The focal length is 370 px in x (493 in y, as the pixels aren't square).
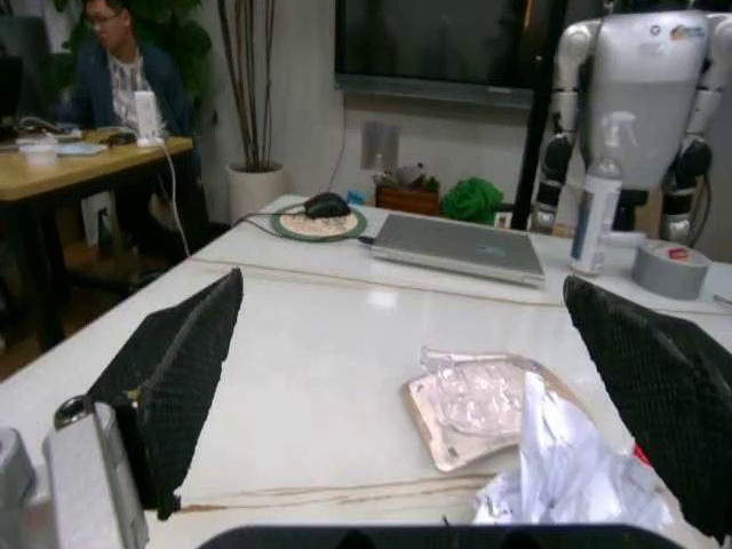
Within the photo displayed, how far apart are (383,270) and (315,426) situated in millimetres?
319

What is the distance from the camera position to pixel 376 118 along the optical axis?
8.232 feet

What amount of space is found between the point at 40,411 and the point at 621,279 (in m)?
0.88

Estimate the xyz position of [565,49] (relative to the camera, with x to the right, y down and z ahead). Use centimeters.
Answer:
(47.6, -40.3, 87.1)

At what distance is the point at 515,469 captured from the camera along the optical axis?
319 mm

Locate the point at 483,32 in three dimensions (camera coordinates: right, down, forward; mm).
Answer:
(682, -1049, 2113)

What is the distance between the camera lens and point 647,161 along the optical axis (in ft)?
2.71

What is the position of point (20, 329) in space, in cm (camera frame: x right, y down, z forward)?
(-168.5, 19.4, 179.5)

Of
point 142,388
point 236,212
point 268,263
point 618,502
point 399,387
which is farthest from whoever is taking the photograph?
point 236,212

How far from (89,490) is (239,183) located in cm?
243.7

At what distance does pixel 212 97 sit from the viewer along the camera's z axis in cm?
277.7

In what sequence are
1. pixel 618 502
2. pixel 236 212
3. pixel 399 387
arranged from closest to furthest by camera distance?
pixel 618 502, pixel 399 387, pixel 236 212

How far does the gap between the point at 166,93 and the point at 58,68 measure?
71.5cm

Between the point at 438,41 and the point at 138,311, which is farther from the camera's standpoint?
the point at 438,41

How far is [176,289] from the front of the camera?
570 millimetres

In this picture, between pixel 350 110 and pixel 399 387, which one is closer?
pixel 399 387

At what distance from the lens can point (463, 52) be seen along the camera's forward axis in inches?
85.22

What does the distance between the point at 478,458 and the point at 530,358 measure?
6.84 inches

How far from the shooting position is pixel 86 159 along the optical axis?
1.27 meters

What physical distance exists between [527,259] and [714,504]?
0.66 m

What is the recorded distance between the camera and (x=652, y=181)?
2.738ft

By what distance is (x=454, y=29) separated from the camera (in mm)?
2144

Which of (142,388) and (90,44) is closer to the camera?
(142,388)
